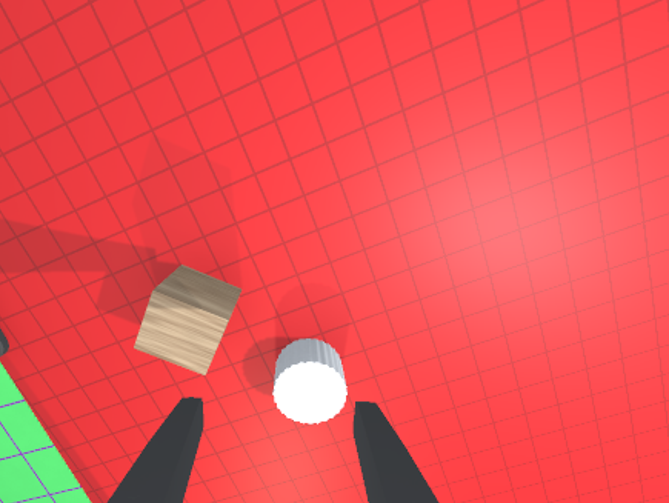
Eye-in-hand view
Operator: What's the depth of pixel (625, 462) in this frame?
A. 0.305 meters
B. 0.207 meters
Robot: A
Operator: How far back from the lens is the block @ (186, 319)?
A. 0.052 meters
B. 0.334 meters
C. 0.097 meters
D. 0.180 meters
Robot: D
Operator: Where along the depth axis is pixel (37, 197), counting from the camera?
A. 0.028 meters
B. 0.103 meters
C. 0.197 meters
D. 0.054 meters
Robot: C
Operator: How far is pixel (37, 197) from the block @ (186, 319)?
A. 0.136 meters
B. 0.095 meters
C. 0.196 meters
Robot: A
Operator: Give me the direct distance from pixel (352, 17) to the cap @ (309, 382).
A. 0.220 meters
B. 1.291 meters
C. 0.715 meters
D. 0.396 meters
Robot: A
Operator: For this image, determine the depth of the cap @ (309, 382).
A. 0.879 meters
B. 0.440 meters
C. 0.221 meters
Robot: C
